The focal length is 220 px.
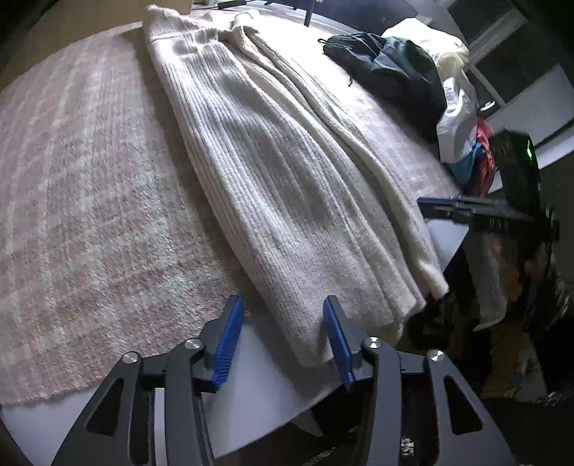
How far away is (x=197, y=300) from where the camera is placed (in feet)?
0.359

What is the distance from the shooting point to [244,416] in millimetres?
97

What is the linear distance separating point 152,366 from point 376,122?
1.024ft

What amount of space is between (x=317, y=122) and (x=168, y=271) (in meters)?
0.148

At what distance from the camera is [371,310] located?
125mm

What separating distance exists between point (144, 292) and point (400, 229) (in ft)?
0.589

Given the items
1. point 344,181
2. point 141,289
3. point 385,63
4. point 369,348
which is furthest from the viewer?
point 385,63

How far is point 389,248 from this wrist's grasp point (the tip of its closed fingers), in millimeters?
82

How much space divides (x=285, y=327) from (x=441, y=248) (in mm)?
222

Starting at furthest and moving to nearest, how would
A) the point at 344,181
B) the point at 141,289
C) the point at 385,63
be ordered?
the point at 385,63, the point at 344,181, the point at 141,289

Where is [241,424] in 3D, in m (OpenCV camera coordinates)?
(-0.026, 0.109, 0.095)

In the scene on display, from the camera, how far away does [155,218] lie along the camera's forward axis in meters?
0.112

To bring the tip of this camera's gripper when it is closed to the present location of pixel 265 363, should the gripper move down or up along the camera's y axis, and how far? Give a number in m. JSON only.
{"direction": "down", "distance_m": 0.036}

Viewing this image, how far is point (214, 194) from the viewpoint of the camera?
115mm

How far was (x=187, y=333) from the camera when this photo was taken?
0.336 feet

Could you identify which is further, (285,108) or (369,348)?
(285,108)

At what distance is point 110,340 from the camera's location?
0.084 metres

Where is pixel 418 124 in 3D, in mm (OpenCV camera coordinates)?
(221, -193, 281)

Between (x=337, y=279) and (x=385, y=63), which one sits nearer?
(x=337, y=279)

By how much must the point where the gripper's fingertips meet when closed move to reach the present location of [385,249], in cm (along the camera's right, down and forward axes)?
(7.1, -2.8, 1.4)

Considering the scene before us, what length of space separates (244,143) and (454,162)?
0.340 metres

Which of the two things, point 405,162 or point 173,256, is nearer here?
point 173,256

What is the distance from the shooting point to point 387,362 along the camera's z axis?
61 millimetres

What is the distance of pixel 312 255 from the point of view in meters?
0.122

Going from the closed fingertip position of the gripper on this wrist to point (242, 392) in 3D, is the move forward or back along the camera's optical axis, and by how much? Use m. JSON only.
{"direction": "back", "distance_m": 0.028}

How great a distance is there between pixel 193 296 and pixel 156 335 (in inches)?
1.25

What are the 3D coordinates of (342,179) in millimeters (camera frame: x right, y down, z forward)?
(39, -42, 143)
